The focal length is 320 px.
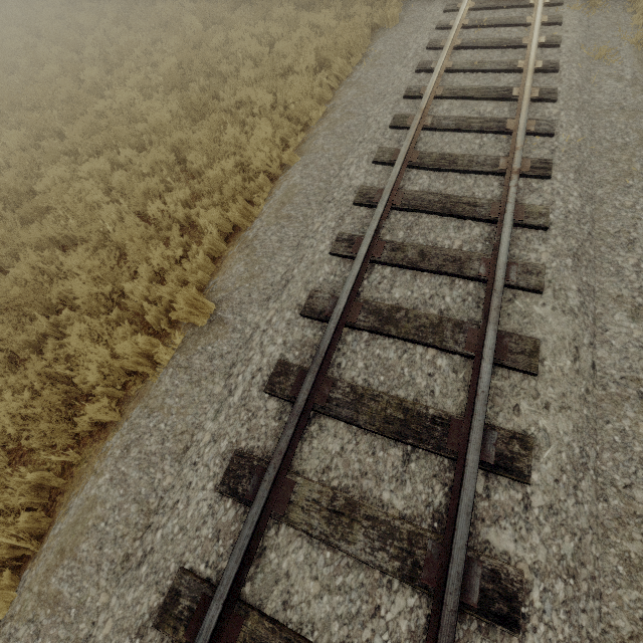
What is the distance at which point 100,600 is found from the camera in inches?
110

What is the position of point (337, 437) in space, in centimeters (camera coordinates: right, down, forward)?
(15, 111, 307)

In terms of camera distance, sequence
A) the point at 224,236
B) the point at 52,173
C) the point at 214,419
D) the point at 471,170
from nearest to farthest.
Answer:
the point at 214,419
the point at 471,170
the point at 224,236
the point at 52,173

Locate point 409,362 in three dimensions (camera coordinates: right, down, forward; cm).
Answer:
(91, 42, 334)

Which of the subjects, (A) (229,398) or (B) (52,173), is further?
(B) (52,173)

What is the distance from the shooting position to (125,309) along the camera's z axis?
208 inches

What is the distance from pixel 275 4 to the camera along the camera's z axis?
10727 millimetres

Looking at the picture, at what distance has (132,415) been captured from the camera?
3801 mm

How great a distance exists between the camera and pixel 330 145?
19.2 feet

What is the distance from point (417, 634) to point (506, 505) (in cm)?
114

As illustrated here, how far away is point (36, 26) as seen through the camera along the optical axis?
1346 centimetres

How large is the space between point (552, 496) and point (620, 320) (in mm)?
2078

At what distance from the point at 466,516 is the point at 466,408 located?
0.90 m

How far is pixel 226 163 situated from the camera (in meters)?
6.07

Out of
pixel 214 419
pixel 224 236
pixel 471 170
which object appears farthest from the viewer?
pixel 224 236

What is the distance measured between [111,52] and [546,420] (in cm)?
1638

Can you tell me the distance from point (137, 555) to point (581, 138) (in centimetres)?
717

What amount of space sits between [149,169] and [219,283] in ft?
12.0

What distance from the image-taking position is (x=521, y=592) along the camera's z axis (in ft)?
7.49

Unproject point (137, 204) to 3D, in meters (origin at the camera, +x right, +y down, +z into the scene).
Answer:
(-3.46, -2.19, 6.03)

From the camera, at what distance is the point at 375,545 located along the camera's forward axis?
2.55 metres

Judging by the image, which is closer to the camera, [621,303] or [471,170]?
[621,303]

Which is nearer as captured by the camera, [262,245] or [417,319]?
[417,319]
